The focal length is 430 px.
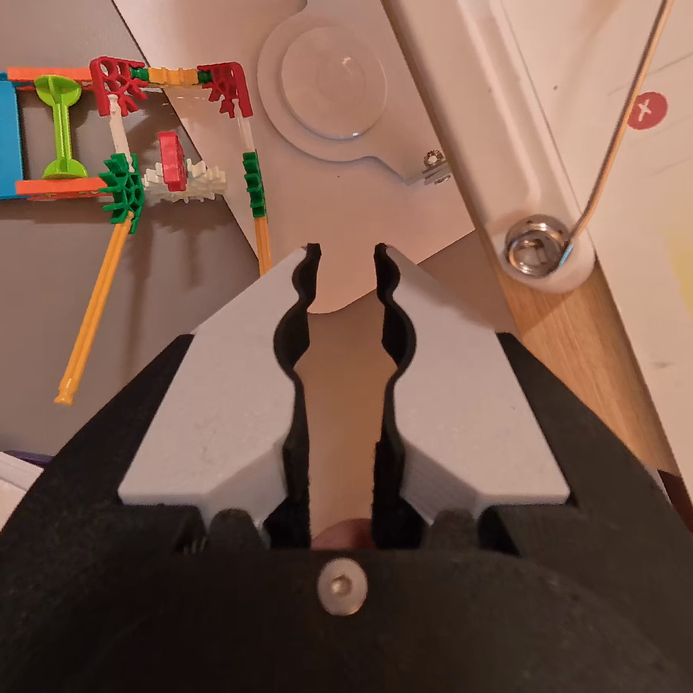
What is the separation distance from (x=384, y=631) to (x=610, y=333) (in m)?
0.082

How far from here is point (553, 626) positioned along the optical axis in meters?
0.051

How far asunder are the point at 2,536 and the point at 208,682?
37 millimetres

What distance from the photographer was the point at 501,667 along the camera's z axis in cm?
4.9

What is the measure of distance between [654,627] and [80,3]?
0.299 m

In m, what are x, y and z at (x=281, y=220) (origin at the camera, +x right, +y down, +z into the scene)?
(-0.037, -0.074, 0.232)

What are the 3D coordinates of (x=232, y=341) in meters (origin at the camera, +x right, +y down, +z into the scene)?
(-0.024, -0.003, 0.091)

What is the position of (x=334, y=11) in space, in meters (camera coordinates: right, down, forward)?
(-0.007, -0.194, 0.219)

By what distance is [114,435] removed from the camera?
0.242 ft

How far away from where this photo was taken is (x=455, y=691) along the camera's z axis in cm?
4.7

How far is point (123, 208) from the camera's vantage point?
181mm

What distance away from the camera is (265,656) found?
49 mm

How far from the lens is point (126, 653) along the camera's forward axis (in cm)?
4.9

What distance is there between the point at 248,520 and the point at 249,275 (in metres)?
0.188

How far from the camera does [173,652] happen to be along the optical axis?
0.161ft

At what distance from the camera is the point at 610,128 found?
79 mm
